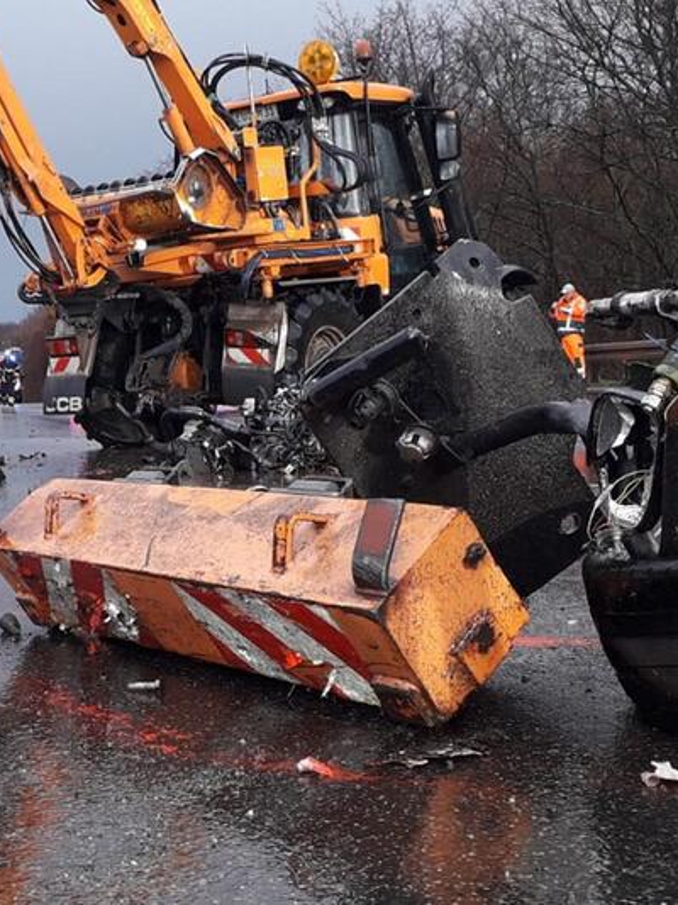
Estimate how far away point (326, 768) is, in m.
2.75
